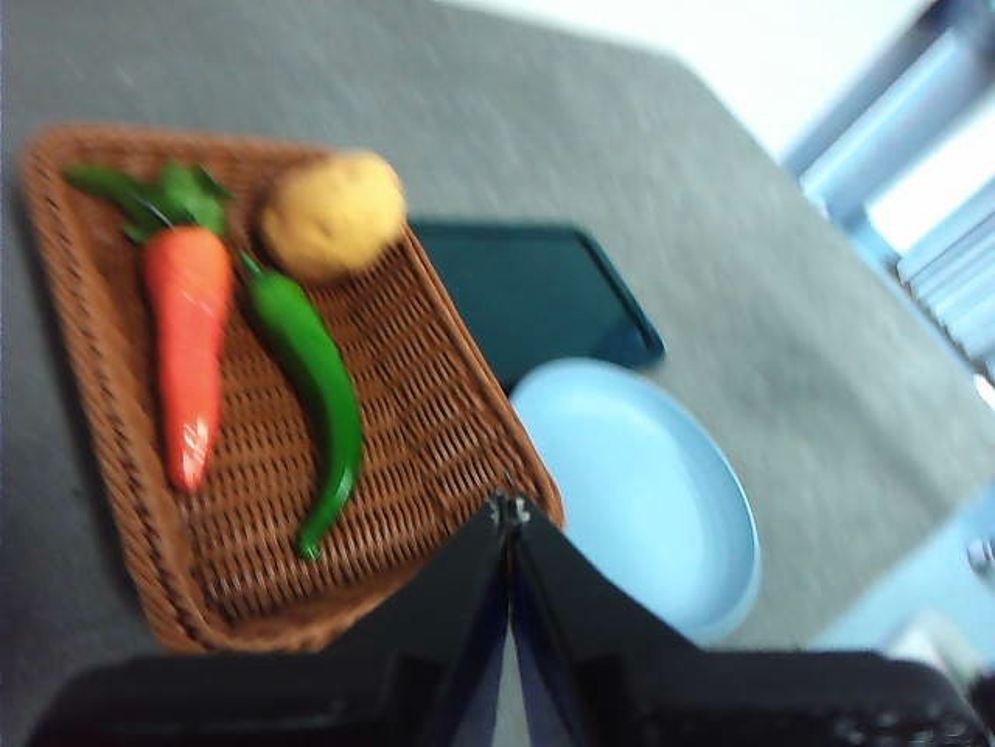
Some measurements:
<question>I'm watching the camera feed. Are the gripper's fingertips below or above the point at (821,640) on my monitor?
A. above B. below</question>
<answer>A.</answer>
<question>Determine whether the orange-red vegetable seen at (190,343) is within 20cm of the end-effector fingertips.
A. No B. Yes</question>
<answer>A.</answer>
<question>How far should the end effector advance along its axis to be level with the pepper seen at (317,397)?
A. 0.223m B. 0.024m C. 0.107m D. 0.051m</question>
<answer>A.</answer>
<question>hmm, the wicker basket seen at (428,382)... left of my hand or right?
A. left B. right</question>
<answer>A.</answer>
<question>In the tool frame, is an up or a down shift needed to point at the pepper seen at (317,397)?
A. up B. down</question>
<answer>B.</answer>
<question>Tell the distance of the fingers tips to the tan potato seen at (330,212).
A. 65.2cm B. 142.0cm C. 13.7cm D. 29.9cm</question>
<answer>D.</answer>
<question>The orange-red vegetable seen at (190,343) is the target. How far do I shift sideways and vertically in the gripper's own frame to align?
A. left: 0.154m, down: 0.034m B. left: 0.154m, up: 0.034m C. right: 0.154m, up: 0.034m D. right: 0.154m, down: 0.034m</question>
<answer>A.</answer>
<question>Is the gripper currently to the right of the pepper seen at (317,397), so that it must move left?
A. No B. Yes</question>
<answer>B.</answer>
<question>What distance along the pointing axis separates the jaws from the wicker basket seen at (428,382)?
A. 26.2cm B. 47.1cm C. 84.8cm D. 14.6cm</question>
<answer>A.</answer>
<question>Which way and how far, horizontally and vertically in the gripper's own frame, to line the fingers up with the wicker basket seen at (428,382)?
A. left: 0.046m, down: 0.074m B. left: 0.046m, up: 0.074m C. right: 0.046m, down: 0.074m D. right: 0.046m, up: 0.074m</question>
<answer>A.</answer>
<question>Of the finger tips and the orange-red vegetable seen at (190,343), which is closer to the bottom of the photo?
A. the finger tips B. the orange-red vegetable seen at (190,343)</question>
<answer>A.</answer>
